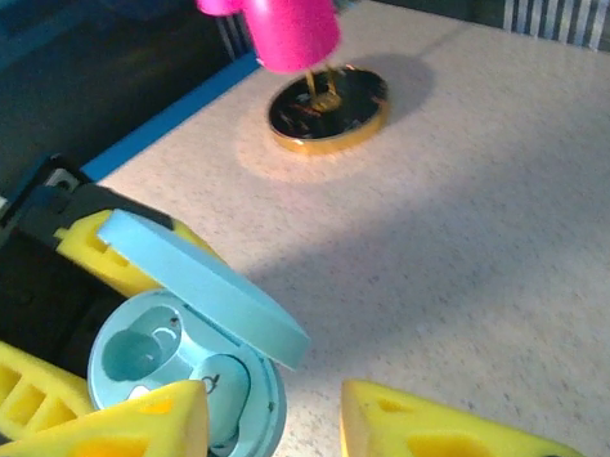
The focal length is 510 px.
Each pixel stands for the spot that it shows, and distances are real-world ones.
The distance separating the spot at (130, 444) and the spot at (67, 112) is roughly seventy centimetres.
The camera sees the spot at (371, 420) at a depth of seven centimetres.
Taking depth into account, the spot at (430, 448) and the spot at (19, 346) are sixteen centimetres apart.
The distance from the spot at (371, 420) to the spot at (229, 358) is six centimetres.
